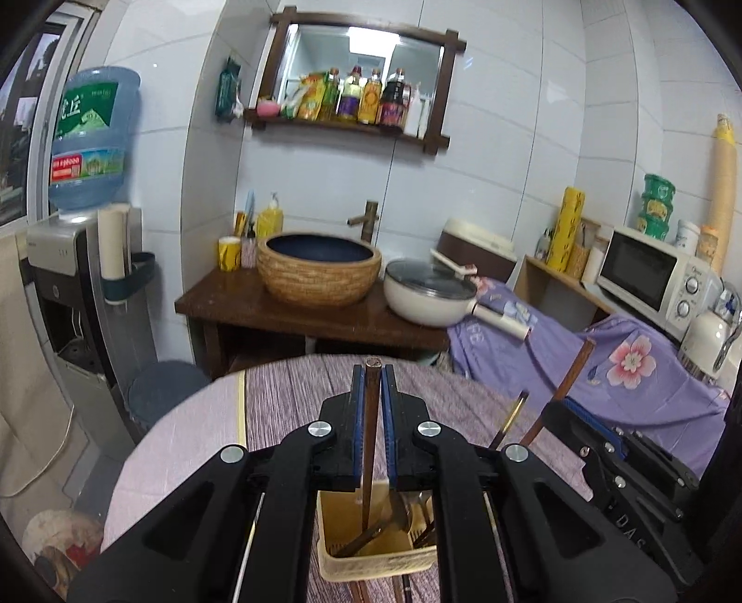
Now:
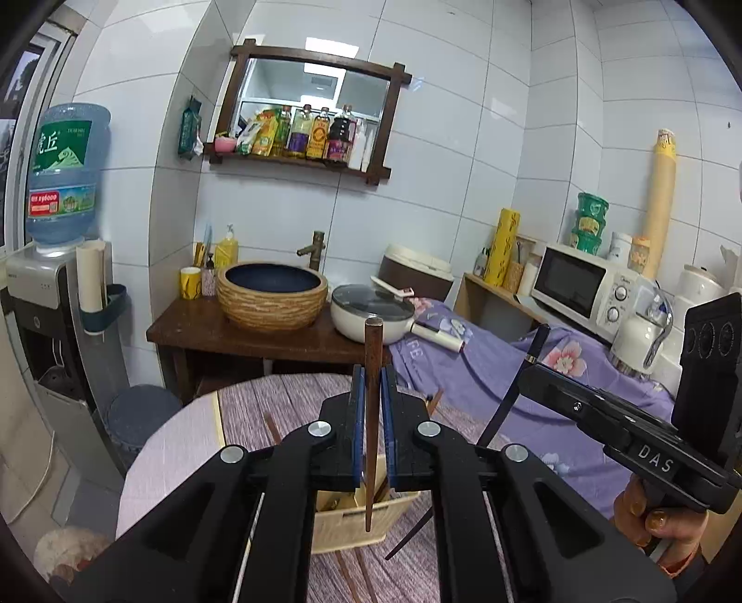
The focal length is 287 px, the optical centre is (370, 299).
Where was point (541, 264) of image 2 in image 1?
[608, 249]
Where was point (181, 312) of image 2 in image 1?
[217, 284]
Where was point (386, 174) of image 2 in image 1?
[444, 143]
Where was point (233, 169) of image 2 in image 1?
[278, 135]
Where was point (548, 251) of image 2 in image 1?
[616, 235]
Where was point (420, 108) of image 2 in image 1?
[477, 76]
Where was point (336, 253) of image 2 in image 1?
[391, 226]
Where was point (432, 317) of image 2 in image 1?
[496, 300]
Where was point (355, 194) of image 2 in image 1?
[411, 163]
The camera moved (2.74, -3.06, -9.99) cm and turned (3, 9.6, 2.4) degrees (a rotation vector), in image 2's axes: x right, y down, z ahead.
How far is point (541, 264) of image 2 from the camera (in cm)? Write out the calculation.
Match in image 1: (608, 249)
Lens distortion: too large to triangulate
Depth by eye ~ 101.1 cm
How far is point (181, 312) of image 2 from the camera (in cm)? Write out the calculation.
Match in image 1: (217, 284)
Lens distortion: too large to triangulate
Depth by eye ~ 82.6 cm
